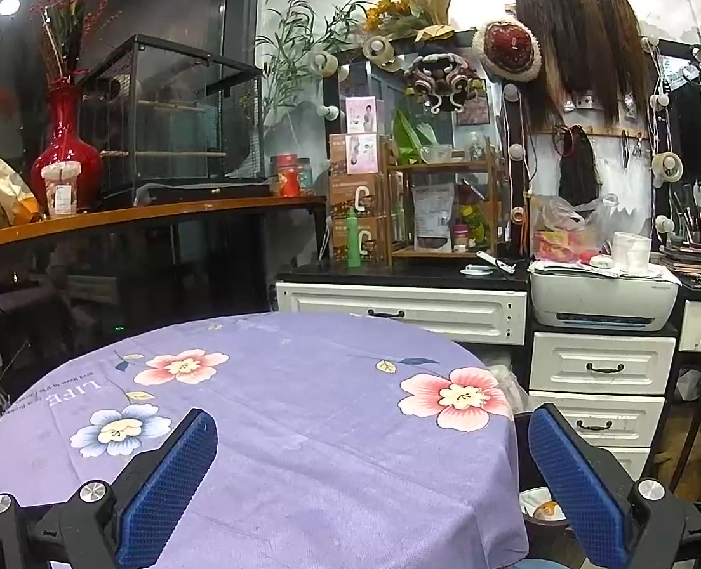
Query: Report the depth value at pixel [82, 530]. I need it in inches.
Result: 2.0
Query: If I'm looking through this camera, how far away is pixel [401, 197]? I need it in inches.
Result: 54.0
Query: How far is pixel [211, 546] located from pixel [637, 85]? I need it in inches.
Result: 61.6
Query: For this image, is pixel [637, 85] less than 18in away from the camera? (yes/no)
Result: No.
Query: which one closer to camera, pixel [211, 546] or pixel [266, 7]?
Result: pixel [211, 546]
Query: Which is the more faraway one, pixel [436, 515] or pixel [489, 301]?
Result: pixel [489, 301]
